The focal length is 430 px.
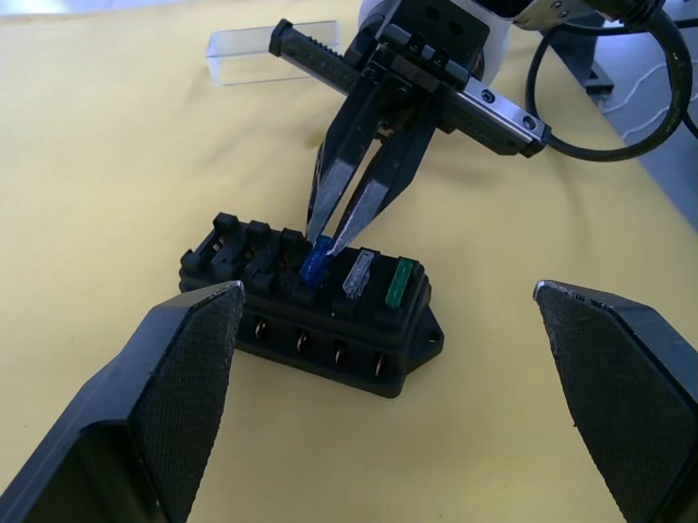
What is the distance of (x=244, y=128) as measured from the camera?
0.281 meters

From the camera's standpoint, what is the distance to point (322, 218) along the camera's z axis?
0.568 ft

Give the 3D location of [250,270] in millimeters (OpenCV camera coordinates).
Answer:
(-39, 5, 169)

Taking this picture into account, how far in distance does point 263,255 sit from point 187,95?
20.4cm

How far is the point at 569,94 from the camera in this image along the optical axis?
28.7 cm

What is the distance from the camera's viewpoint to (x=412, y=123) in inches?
7.14

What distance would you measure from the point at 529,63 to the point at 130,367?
1.083 ft

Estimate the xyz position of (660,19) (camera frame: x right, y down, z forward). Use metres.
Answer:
(0.115, -0.089, 0.157)

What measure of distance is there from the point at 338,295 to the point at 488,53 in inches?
4.94

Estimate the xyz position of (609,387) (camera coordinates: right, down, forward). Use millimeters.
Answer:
(46, 23, 75)

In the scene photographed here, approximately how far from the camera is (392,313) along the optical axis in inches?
6.02

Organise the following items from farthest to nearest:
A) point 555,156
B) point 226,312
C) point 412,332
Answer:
point 555,156 > point 412,332 > point 226,312

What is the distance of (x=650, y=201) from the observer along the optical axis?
0.740 ft

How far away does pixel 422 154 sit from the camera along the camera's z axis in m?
0.180

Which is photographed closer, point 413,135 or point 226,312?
point 226,312

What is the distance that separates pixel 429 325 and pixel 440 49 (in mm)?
109

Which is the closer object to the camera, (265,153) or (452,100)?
(452,100)

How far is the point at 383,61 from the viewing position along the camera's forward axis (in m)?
0.174

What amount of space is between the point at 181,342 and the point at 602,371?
0.074m

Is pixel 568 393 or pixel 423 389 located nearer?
pixel 568 393

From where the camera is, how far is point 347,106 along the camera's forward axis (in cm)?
17.9

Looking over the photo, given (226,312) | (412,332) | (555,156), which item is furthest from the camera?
(555,156)

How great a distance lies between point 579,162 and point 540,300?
0.579ft
